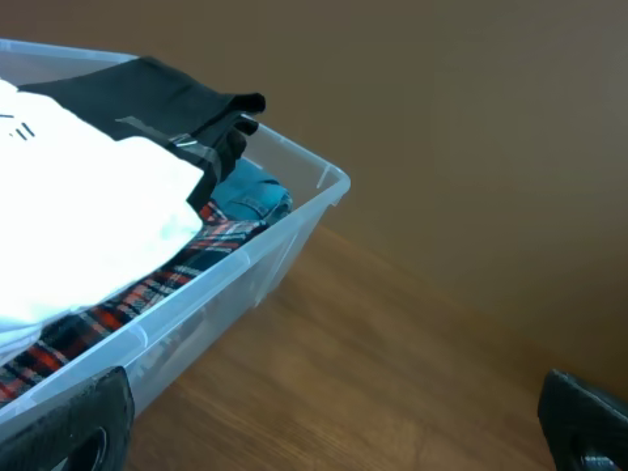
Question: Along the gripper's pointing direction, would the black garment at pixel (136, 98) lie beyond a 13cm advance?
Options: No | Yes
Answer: Yes

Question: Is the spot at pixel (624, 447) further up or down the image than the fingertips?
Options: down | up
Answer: down

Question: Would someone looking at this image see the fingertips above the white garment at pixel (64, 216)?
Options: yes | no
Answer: no

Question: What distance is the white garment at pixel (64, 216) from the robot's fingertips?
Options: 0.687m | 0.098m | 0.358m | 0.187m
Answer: 0.187m

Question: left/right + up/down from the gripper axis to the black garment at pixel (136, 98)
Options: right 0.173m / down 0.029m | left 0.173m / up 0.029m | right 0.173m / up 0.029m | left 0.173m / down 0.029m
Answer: left 0.173m / up 0.029m

